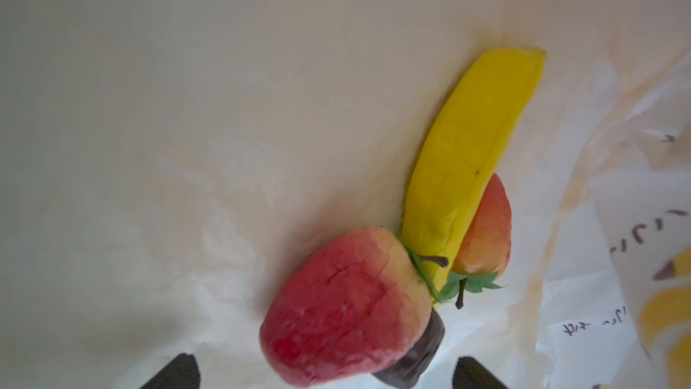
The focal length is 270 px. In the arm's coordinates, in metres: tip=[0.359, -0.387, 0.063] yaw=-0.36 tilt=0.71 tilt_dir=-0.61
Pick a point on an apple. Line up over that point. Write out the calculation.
Apple: pixel (344, 309)
Where the gripper would land: (327, 370)
Error right in the image ≈ 0.013 m
Error up in the image ≈ 0.017 m
Image right, in the arm's axes = (cos(yaw), sin(yaw)) = (cos(-0.36), sin(-0.36)) = (0.936, -0.352)
Image up, in the arm's axes = (-sin(yaw), cos(yaw)) = (0.352, 0.936)
Move = error right · image right + error up · image up = 0.013 · (0.936, -0.352) + 0.017 · (0.352, 0.936) = (0.018, 0.011) m
Target = tip + move = (0.359, -0.387) + (0.018, 0.011) = (0.377, -0.376) m
Distance to move = √(0.018² + 0.011²) = 0.021 m
Lined up already (within 0.02 m)? 0.021 ≥ 0.02, so no
